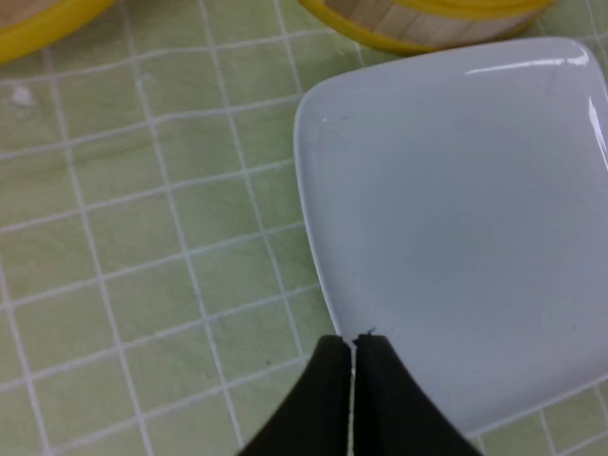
Input: So how far away from us is point 24,429 in this picture? (Unit: centimeters) Leave out the unit.
Output: 31.2
Input: What distance separates point 206,258 from the camera? (Unit: centimeters) Leave out the unit.
Output: 34.5
Input: How far away does point 73,287 sit from the point where this was shot? (Unit: centimeters) Leave out the unit.
Output: 32.9
Input: So is point 442,365 further from the camera than 60 cm, would you say?
Output: No.
